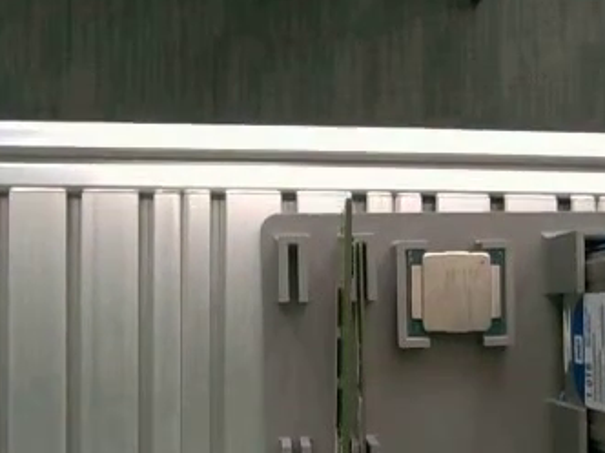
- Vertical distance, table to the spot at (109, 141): 0.0 inches
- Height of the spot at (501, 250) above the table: 0.7 inches
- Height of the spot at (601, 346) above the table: 2.3 inches
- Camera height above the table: 15.9 inches
